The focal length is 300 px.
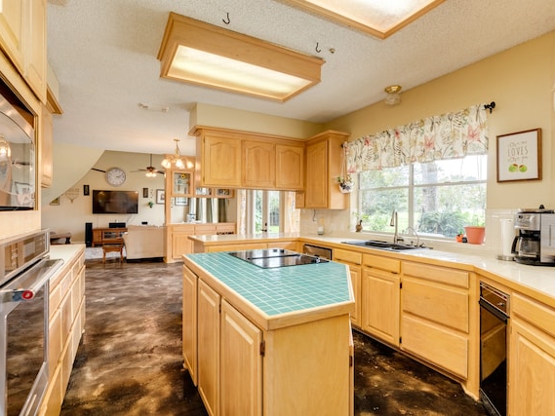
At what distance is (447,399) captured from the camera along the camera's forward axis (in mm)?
1935

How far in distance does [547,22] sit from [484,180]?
3.83 ft

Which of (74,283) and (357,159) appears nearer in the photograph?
(74,283)

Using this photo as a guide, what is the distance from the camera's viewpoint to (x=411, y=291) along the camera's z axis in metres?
2.40

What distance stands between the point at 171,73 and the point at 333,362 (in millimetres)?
2343

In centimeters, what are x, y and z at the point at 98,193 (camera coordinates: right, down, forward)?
(-523, -43, 863)

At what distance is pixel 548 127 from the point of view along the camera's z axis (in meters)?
2.10

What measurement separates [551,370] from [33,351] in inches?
84.4

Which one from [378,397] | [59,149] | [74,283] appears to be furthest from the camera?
[59,149]

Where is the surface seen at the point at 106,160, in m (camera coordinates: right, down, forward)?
(-5.05, -1.41, 8.76)

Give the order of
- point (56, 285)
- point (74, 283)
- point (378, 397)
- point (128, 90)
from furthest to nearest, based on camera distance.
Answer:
point (128, 90) > point (74, 283) > point (378, 397) > point (56, 285)

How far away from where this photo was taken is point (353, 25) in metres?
1.93

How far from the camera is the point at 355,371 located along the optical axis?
225cm

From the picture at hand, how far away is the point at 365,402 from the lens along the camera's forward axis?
1895mm

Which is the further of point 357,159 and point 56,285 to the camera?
point 357,159

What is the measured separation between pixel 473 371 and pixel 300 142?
319 cm

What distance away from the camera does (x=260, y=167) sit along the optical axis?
393 cm

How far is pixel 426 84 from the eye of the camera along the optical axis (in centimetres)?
293

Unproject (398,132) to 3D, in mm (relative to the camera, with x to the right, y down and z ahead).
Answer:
(1281, -806, 3143)

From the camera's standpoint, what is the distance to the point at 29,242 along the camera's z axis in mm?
1056

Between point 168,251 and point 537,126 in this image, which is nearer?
point 537,126

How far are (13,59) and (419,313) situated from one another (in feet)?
9.00

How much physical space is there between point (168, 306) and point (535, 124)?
4048 millimetres
